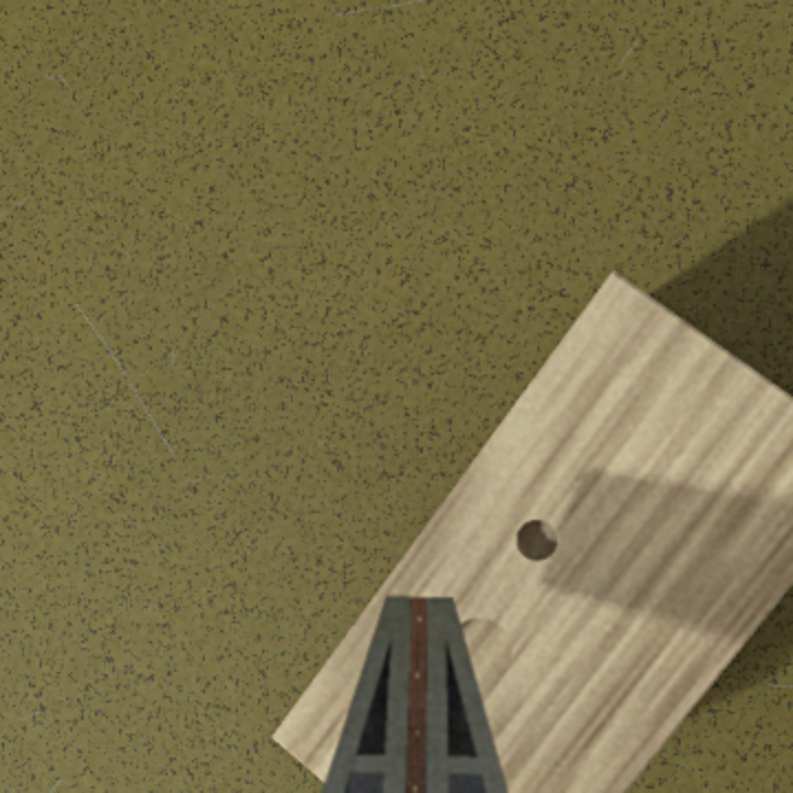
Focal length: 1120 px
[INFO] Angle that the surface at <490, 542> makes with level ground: 0°
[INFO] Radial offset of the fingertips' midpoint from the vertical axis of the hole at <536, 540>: 16 mm
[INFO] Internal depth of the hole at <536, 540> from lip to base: 5 mm
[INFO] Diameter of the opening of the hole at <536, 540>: 7 mm
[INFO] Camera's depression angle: 75°
